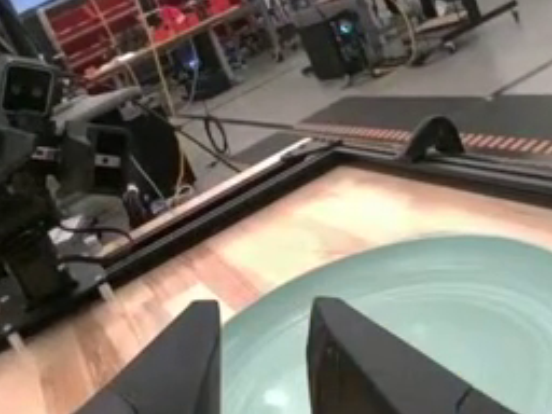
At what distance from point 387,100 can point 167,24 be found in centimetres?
168.6

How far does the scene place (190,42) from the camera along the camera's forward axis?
486.0 cm

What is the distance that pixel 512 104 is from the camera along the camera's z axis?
10.921 ft

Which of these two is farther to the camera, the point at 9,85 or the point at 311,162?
the point at 311,162

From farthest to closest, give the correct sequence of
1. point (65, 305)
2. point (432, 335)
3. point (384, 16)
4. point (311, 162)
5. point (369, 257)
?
point (384, 16) → point (311, 162) → point (65, 305) → point (369, 257) → point (432, 335)

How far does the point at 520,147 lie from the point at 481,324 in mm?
2580

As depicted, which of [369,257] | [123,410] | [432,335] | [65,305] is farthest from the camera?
[65,305]

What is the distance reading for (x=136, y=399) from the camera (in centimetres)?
7.0

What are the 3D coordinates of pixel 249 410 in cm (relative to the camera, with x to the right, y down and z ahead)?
(-1.8, 12.6, 43.4)

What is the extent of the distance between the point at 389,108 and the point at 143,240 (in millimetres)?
3178

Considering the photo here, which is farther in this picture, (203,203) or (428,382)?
(203,203)

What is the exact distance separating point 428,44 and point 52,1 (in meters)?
2.473

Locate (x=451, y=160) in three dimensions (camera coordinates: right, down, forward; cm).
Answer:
(15.9, -4.3, 66.8)

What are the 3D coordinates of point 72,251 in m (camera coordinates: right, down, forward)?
(-0.240, 0.052, 0.800)

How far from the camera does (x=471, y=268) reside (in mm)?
469

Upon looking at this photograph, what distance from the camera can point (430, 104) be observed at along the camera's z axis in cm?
365.0

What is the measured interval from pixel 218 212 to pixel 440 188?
26.6cm

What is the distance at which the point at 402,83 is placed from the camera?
4.273 metres

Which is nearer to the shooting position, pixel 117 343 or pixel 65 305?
pixel 117 343

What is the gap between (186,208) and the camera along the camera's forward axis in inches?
33.78

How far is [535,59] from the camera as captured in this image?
3647 millimetres

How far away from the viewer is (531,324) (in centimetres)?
40.3

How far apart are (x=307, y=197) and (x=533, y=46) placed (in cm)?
345.3
